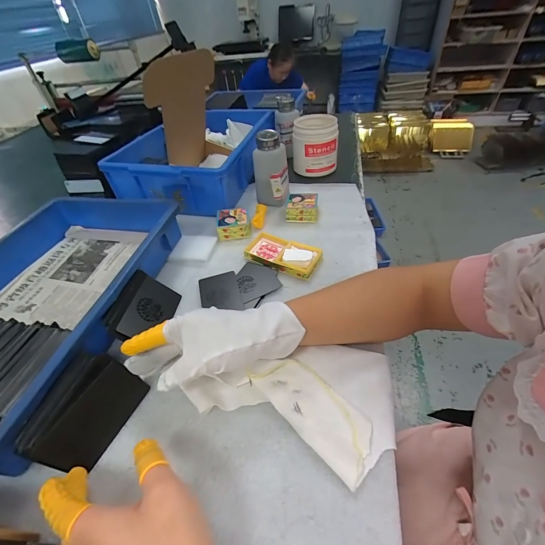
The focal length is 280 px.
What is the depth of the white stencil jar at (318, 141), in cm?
62.0
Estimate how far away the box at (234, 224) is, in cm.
49.5
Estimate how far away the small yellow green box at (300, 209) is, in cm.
51.5
